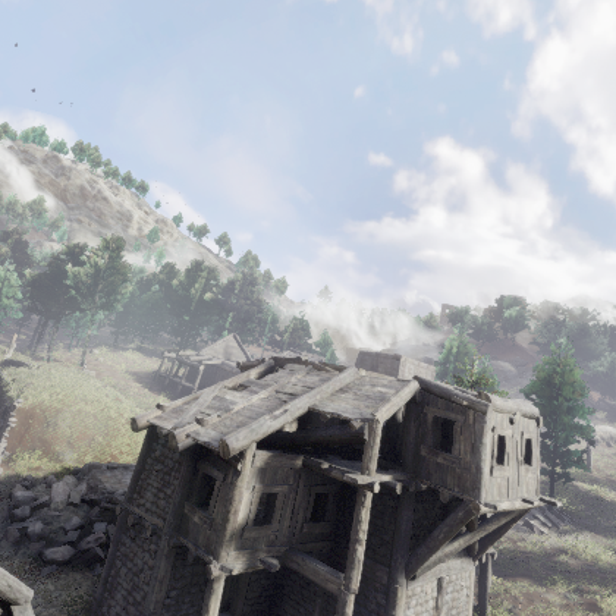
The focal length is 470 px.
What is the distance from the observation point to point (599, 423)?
3027 inches

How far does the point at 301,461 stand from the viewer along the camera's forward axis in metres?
15.0

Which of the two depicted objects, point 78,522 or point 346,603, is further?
point 78,522

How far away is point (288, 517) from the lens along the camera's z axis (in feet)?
48.6

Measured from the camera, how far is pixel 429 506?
52.2ft

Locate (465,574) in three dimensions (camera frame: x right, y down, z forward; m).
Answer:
(5.64, 9.56, 17.58)

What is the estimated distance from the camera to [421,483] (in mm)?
14802

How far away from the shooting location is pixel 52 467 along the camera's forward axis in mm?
25592

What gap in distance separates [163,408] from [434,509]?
9.81m

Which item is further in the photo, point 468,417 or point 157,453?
point 157,453

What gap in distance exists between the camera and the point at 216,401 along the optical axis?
16976mm

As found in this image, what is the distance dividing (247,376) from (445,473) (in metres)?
8.43

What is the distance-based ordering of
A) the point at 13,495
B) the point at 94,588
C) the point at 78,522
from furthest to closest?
the point at 13,495 > the point at 78,522 > the point at 94,588

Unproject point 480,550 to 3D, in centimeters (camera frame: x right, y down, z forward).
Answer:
(621, 877, 1764)

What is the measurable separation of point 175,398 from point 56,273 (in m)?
17.9

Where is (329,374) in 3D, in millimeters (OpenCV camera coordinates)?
(775, 2500, 17727)

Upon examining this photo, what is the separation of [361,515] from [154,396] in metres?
34.9

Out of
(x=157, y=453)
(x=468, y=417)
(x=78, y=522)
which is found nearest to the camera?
(x=468, y=417)

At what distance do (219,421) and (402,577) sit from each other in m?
7.16

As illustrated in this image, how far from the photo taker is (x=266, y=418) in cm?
1405

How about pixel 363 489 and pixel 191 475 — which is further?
pixel 191 475

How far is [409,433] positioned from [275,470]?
441 cm

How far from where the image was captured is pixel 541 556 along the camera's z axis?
2579 cm
